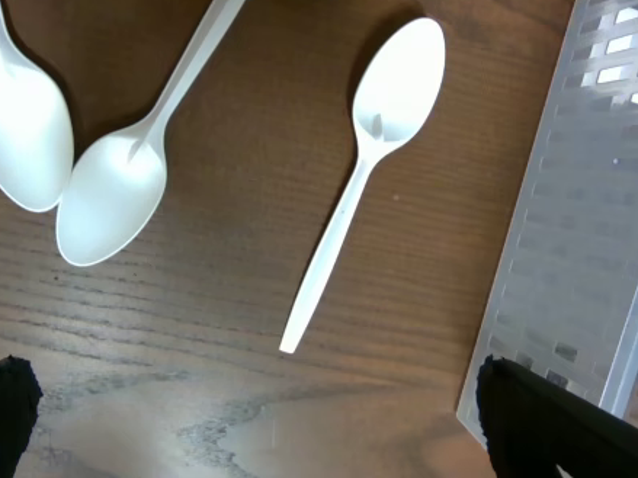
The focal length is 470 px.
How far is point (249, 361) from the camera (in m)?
0.233
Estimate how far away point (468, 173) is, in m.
0.243
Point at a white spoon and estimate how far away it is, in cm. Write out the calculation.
Location: (401, 80)
Opposite edges: (298, 290), (432, 21)
Span in the image = √((432 − 298)² + (290 − 21)²) = 301 px
Actual span ≈ 13.9 cm
Distance from the camera = focal length × actual span / span in the image = 470 × 13.9 / 301 = 21.7 cm
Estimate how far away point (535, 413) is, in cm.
7.5
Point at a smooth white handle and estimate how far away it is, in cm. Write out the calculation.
Location: (337, 230)
Opposite edges: (285, 350), (365, 162)
Span in the image = √((365 − 285)² + (350 − 162)²) = 204 px
Actual span ≈ 10.1 cm
Distance from the camera = focal length × actual span / span in the image = 470 × 10.1 / 204 = 23.3 cm
